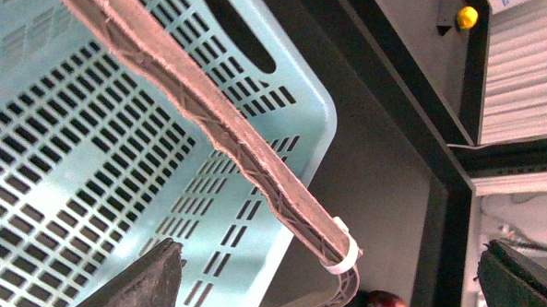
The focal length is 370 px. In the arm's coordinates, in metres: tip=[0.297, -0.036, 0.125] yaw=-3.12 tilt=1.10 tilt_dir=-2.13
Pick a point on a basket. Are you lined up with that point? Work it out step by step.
Basket: pixel (109, 173)
Spot straight below the gripper: (6, 273)
Error right in the image ≈ 0.066 m
Error up in the image ≈ 0.110 m
Image right, in the arm's axes = (cos(yaw), sin(yaw)) = (cos(-3.12), sin(-3.12)) = (-1.000, -0.022)
Image up, in the arm's axes = (-sin(yaw), cos(yaw)) = (0.022, -1.000)
Move = error right * image right + error up * image up = 0.066 * (-1.000, -0.022) + 0.110 * (0.022, -1.000) = (-0.064, -0.111) m
New position = tip + move = (0.297, -0.036) + (-0.064, -0.111) = (0.233, -0.147) m
Length of the move = sqrt((-0.064)^2 + (-0.111)^2) = 0.128 m
Lined up (within 0.02 m)? 0.128 >= 0.02, so no
